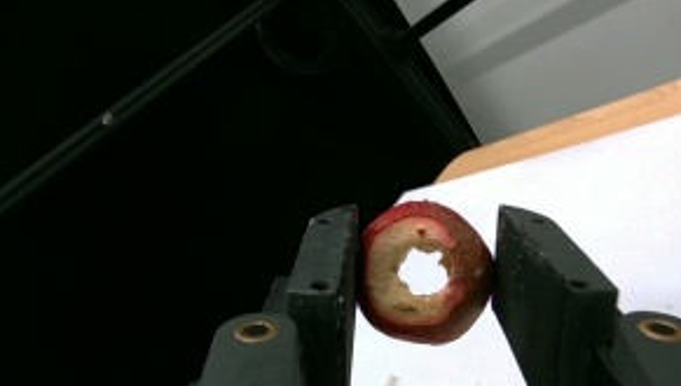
What's the distance from my viewpoint to the cored strawberry slice @ column 427, row 274? In m, please. Format: JSON
Answer:
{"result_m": 0.42}
camera to point column 394, row 10 distance pls
In m, please. Format: JSON
Answer:
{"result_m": 1.44}
Estimate, in the real 3D scene, the distance from point column 457, row 17 to point column 338, row 3. In m, please. Format: JSON
Answer:
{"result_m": 0.51}
Point column 406, row 1 and point column 338, row 3: which is further from the camera? Format: JSON
Answer:
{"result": "point column 406, row 1"}
